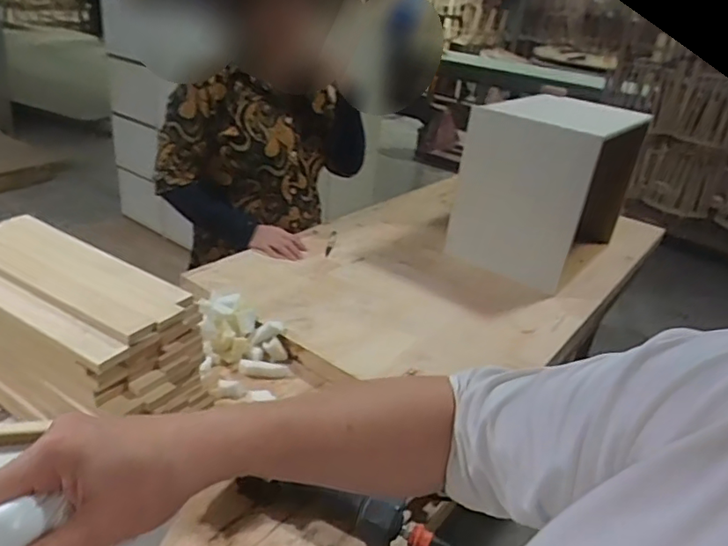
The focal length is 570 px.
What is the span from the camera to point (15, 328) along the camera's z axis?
26.27 inches

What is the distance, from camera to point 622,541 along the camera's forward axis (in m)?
0.245

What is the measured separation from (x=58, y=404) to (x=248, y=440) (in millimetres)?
476

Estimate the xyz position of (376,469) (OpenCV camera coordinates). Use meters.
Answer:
(0.008, 0.131, 0.378)

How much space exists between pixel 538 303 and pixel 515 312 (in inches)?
2.84

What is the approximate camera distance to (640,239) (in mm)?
1501

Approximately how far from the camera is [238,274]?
110.2 cm

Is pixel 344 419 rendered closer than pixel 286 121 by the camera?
Yes

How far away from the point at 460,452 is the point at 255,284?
0.737 meters

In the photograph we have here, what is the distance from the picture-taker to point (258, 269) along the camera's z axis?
3.766 feet

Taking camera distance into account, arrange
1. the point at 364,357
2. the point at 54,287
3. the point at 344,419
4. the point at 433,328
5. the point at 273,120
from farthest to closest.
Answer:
1. the point at 273,120
2. the point at 433,328
3. the point at 364,357
4. the point at 54,287
5. the point at 344,419

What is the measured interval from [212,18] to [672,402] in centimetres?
174.7

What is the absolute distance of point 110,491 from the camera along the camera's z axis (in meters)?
0.282

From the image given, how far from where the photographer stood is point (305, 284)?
1124 millimetres

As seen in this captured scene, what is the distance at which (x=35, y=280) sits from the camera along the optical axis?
71.2 centimetres

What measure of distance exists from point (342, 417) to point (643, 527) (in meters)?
0.188

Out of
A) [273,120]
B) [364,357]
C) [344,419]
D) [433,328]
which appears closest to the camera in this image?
[344,419]

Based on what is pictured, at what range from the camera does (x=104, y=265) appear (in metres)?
0.785

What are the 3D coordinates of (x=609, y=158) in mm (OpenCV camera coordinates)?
(518, -242, 1199)

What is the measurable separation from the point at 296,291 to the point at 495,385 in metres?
0.731

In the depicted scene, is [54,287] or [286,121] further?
[286,121]

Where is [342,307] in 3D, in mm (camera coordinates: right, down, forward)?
(-40, 65, 1067)

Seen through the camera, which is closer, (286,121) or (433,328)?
(433,328)
